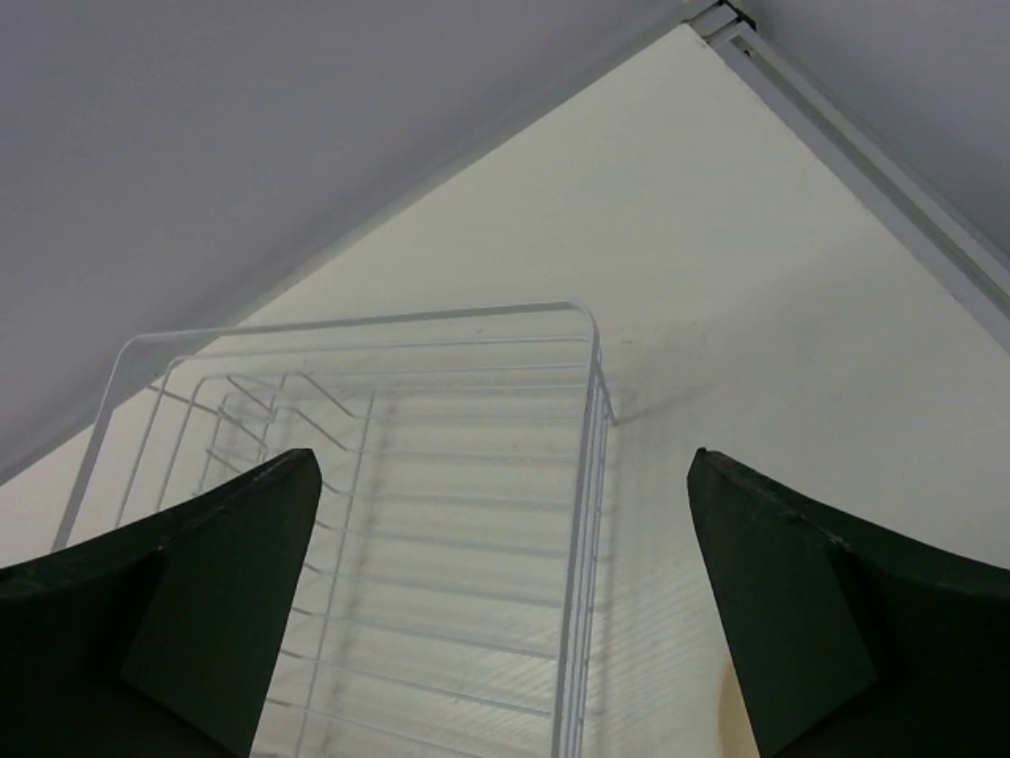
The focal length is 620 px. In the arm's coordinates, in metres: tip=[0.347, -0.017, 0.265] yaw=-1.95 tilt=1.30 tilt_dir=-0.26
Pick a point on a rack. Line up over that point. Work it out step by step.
Rack: at (453, 425)
Going straight down, the gripper lands at: (687, 575)
Gap right in the picture ~ -0.161 m
Gap up in the picture ~ 0.117 m
Picture right, in the arm's axes = (cos(yaw), sin(yaw)) = (cos(-1.95), sin(-1.95)) = (-0.370, -0.929)
Picture up, in the arm's axes = (-sin(yaw), cos(yaw)) = (0.929, -0.370)
Move = gap right * picture right + gap up * picture up = -0.161 * (-0.370, -0.929) + 0.117 * (0.929, -0.370) = (0.168, 0.106) m
Target = tip + move = (0.347, -0.017) + (0.168, 0.106) = (0.515, 0.089) m
Length of the move = sqrt(0.168**2 + 0.106**2) = 0.199 m
Lined up already (within 0.02 m)? 0.199 >= 0.02, so no
